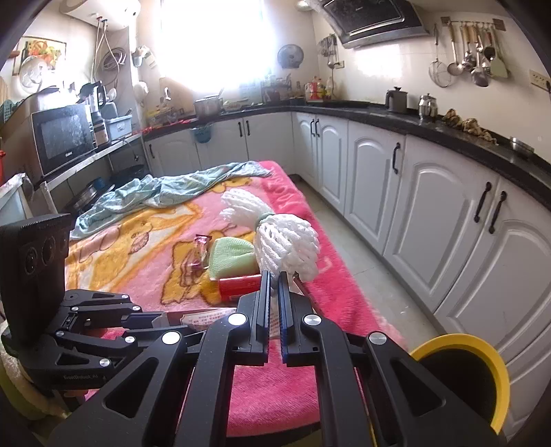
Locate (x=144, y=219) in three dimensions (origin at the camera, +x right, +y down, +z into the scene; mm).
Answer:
(-361, -20, 511)

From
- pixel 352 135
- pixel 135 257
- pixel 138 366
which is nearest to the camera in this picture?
pixel 138 366

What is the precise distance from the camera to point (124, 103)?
1.352 m

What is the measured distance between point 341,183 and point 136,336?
49.04 inches

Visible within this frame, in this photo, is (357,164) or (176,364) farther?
(357,164)

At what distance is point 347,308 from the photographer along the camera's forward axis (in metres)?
0.245

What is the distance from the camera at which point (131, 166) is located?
57.36 inches

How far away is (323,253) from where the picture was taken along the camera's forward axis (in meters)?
0.349

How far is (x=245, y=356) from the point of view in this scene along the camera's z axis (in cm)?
6.8

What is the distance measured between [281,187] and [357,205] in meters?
0.675

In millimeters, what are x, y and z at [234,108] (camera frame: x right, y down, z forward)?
(-369, -1111, 1752)

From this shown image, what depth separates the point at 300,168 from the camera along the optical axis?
179.5 cm

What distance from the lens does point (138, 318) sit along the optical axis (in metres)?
0.129

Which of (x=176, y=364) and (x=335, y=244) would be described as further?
(x=335, y=244)

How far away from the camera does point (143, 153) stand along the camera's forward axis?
1410 millimetres

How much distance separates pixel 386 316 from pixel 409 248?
316 mm

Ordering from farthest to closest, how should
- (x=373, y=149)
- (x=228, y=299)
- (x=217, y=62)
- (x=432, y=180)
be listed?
(x=217, y=62) > (x=373, y=149) > (x=432, y=180) > (x=228, y=299)

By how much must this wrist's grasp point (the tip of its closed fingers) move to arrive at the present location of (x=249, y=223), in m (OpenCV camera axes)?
(-0.022, -0.039, 0.059)

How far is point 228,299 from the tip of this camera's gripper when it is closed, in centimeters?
17.4

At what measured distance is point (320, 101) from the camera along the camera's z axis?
48.17 inches

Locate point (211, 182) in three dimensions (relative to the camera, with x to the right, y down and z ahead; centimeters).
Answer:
(-19.8, -13.9, 64.0)

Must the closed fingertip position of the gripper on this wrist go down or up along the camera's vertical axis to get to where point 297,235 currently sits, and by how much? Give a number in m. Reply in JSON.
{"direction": "up", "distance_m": 0.030}

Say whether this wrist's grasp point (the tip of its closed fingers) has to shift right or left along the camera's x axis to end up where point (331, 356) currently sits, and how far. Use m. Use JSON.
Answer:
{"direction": "right", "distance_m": 0.018}

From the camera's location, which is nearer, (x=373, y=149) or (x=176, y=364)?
(x=176, y=364)

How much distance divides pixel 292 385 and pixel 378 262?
3.306 feet

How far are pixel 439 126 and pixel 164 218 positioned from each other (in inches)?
40.15

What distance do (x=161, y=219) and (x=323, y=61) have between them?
2.255 metres
